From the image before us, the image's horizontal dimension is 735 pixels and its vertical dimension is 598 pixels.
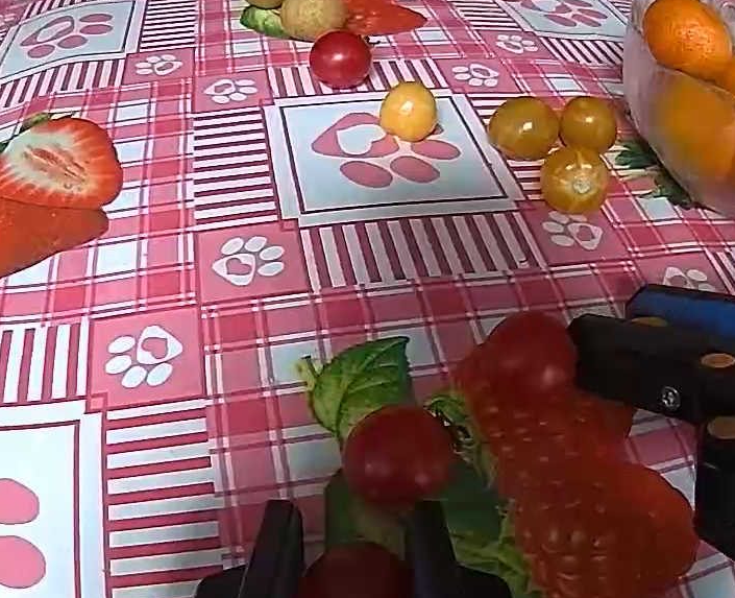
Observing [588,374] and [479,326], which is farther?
[479,326]

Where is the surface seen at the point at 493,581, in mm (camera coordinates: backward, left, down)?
(-92, -20, 44)

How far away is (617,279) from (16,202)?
191 mm

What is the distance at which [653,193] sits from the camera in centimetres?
21.0

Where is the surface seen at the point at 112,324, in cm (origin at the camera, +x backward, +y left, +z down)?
(-15.9, 6.7, 0.6)

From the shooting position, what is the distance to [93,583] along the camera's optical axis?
0.377ft

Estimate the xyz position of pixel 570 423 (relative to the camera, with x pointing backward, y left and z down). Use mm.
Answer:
(-148, -49, 29)

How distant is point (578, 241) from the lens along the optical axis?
19.0cm

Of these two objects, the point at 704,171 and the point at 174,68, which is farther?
the point at 174,68

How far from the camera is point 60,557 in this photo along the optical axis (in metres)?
0.118

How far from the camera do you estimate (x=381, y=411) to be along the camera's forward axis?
5.06 inches

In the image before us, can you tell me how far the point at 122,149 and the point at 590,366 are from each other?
0.166 metres

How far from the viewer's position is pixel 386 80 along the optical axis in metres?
0.246

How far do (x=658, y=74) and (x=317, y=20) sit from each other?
0.136 metres

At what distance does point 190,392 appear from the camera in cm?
14.7

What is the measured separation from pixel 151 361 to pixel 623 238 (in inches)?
5.70

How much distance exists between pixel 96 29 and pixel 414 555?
0.912 ft

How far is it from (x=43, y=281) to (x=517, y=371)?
0.430 ft

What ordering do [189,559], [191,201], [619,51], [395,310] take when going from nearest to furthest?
[189,559] → [395,310] → [191,201] → [619,51]

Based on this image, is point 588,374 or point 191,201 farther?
point 191,201

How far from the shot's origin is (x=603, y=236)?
0.192m

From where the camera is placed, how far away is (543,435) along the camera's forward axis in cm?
14.5

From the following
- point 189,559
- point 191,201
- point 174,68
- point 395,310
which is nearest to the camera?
point 189,559
